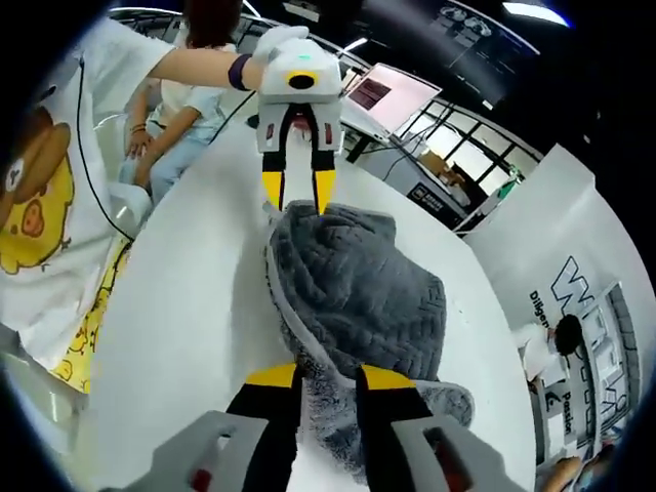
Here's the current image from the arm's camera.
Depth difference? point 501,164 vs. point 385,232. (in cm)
242.0 centimetres.
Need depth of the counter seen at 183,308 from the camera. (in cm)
15.5 centimetres.
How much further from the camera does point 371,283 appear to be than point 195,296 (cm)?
7.8 centimetres.
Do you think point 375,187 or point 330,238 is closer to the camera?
Point 330,238.
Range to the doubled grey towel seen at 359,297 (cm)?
23.1 centimetres.
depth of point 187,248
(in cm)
18.8 centimetres.
